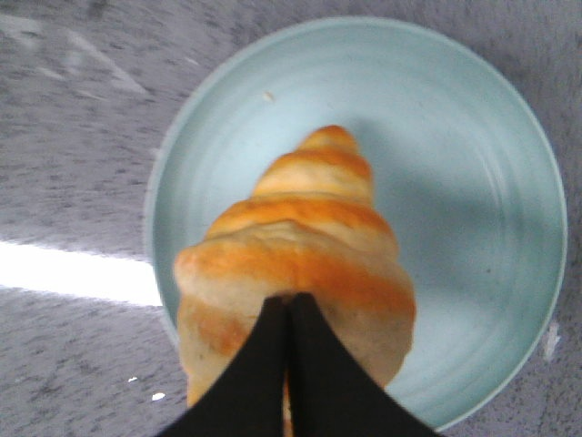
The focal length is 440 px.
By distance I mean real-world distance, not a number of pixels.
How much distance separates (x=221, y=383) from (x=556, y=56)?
0.836 ft

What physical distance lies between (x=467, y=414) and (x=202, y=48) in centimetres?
22.3

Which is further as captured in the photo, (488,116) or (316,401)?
(488,116)

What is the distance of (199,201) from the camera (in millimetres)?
223

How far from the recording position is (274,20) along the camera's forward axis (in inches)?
8.97

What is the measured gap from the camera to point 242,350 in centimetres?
8.7

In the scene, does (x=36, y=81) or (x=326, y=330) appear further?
(x=36, y=81)

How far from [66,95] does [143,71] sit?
3.9 centimetres

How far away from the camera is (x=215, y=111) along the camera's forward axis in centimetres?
21.2

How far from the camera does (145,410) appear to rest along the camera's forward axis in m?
0.233

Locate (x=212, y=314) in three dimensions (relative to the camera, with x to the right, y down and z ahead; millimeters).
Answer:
(-23, 29, 122)

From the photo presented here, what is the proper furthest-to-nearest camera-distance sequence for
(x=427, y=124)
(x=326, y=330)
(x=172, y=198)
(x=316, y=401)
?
(x=427, y=124)
(x=172, y=198)
(x=326, y=330)
(x=316, y=401)

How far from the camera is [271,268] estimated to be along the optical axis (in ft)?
0.388

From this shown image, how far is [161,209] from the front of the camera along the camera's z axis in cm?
20.8

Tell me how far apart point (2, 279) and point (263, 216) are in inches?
6.48

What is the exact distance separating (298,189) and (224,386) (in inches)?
3.21

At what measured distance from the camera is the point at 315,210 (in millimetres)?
135

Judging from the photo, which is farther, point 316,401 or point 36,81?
point 36,81

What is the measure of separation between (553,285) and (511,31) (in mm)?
134

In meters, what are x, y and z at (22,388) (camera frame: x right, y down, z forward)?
(-0.137, 0.090, 0.226)

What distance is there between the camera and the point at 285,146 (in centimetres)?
22.9

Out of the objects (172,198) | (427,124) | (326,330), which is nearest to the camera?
(326,330)

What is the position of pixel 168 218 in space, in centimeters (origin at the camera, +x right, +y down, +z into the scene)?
(-6.0, 0.4, 21.3)
